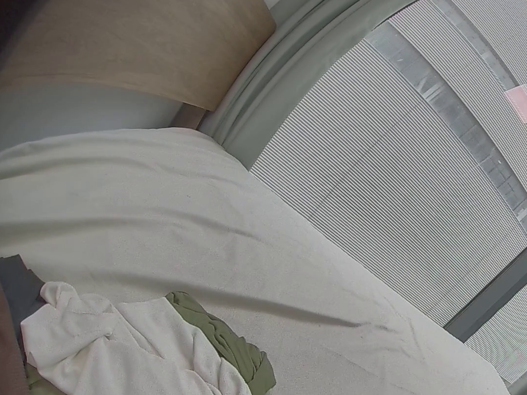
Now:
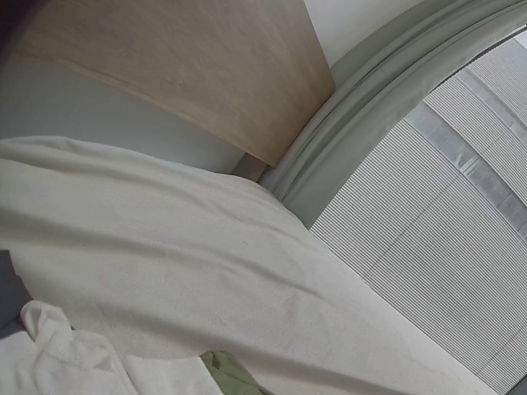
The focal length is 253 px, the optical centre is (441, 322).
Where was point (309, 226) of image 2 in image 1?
[249, 166]
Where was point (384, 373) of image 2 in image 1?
[314, 299]
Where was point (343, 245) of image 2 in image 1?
[287, 180]
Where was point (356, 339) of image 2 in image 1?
[291, 272]
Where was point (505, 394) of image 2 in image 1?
[450, 320]
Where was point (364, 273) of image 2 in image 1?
[309, 206]
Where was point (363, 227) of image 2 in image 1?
[307, 161]
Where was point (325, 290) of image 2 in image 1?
[264, 229]
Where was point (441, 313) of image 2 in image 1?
[385, 243]
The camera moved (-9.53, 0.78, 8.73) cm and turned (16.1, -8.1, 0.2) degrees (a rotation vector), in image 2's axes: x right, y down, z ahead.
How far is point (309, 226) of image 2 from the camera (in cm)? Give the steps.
In image 1: (249, 166)
Lens distortion: too large to triangulate
Estimated depth ≈ 86.7 cm
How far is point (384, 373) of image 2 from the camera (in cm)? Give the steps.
In image 1: (314, 299)
Lens distortion: too large to triangulate
Estimated depth ≈ 44.8 cm
